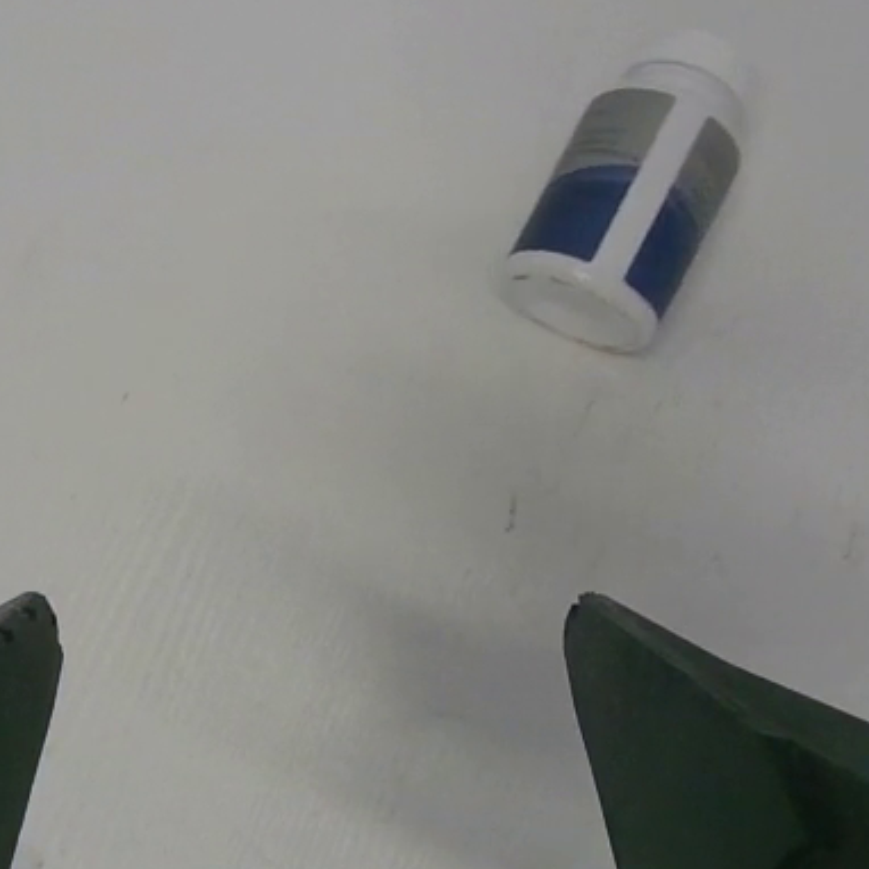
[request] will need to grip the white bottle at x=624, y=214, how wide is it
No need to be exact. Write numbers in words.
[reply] Five centimetres
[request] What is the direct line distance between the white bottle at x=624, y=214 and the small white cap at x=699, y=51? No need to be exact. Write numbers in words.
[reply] Six centimetres
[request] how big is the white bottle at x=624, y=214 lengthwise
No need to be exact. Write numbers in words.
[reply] Ten centimetres
